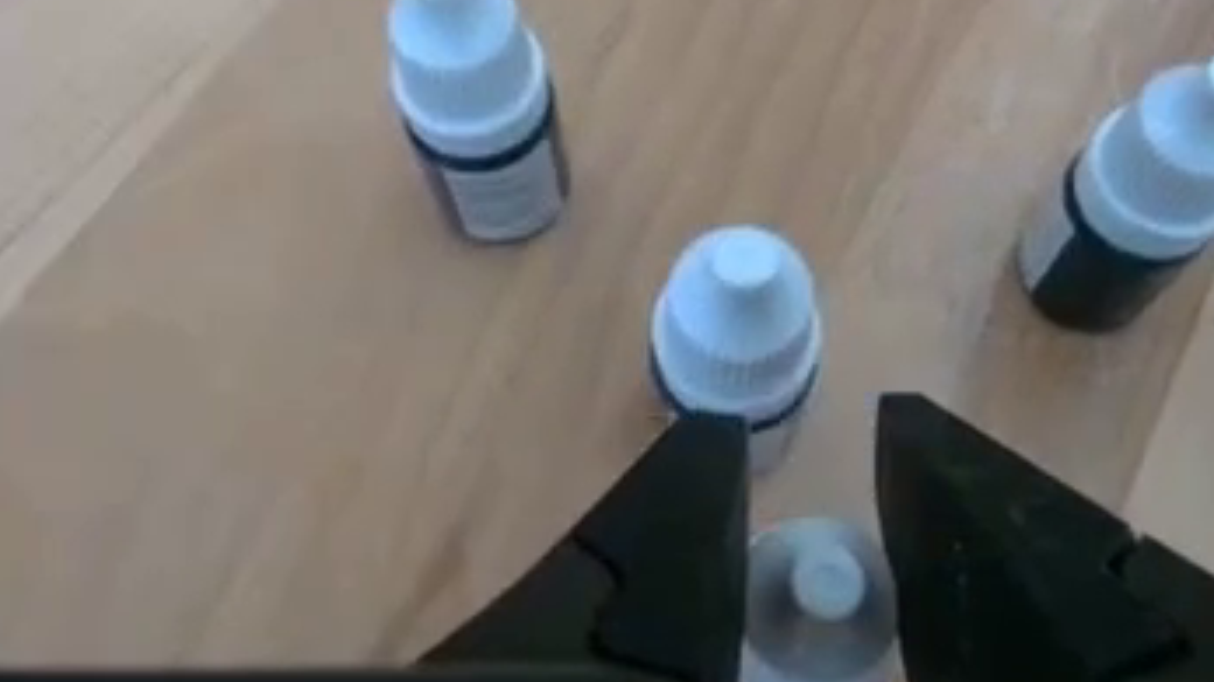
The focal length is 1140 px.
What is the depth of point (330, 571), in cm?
13.8
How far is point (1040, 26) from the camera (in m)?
0.173
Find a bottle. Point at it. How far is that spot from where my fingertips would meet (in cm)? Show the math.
Where the fingertips would meet: pixel (813, 435), depth ≈ 10.9 cm
Bottle: pixel (474, 96), depth ≈ 12.6 cm
Forward = object depth - fingertip depth = 12.6 - 10.9 = 1.7 cm
Right of the fingertips ≈ -3.6 cm
Down from the fingertips ≈ -3.5 cm
Total distance = √(forward² + right² + down²) = √(1.7² + (-3.6)² + (-3.5)²) = 5.3 cm
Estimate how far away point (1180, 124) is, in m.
0.118
